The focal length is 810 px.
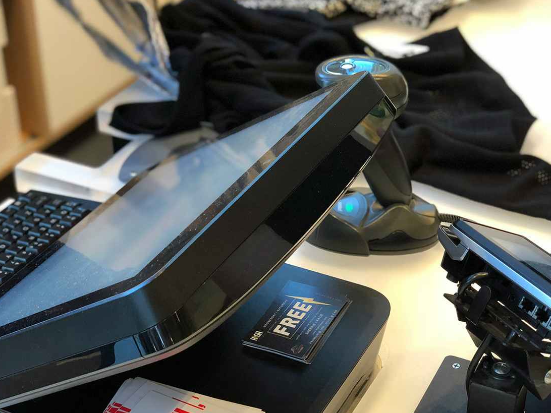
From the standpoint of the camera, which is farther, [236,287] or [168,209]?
[168,209]

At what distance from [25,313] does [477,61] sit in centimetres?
92

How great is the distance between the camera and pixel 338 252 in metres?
0.91

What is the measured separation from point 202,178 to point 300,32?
69cm

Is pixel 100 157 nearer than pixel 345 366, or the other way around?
pixel 345 366

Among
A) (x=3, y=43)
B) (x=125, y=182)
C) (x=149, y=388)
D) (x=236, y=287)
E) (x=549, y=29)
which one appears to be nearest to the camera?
(x=236, y=287)

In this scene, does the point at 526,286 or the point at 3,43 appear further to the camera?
the point at 3,43

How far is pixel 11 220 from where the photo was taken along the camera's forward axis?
2.84 feet

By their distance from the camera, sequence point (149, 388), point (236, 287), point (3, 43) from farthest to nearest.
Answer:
point (3, 43), point (149, 388), point (236, 287)

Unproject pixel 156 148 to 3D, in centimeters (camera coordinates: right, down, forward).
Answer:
(-16, -8, 111)

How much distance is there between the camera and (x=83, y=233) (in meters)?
0.73

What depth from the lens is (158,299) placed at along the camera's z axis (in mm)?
497

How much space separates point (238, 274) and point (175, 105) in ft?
2.00

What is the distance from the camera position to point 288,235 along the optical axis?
578mm

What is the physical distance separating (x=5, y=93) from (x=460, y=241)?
1.91 metres

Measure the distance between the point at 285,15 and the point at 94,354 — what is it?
3.26ft

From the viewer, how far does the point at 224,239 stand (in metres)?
0.54

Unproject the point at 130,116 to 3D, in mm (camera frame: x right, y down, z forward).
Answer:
(-205, -128, 1154)

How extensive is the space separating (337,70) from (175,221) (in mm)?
236

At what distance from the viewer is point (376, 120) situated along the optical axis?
68cm

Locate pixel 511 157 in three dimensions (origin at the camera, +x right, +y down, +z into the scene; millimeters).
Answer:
(308, -64, 1043)

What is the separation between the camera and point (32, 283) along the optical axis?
2.09ft

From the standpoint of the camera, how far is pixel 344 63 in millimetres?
792
